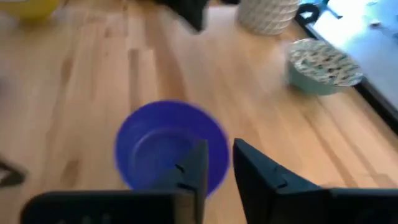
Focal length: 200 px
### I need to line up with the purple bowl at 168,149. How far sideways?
left by 2.1 inches

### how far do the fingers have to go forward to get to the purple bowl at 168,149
approx. 5.0 inches

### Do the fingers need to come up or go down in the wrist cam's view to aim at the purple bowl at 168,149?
down

